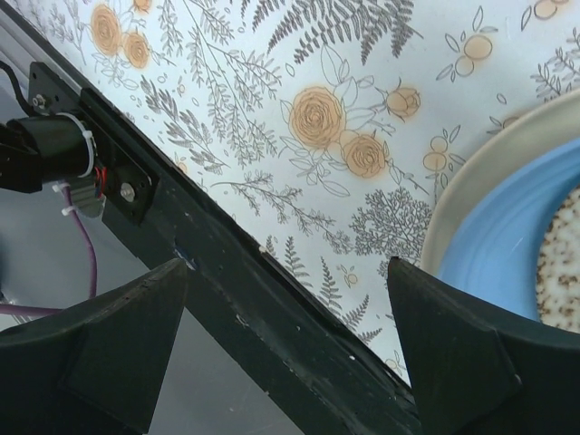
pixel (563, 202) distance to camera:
161 mm
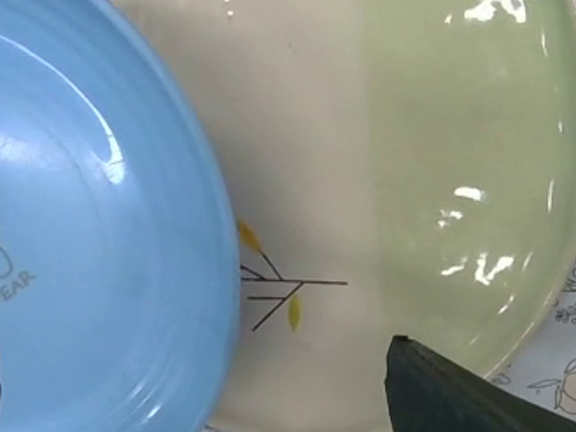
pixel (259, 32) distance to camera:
239 mm
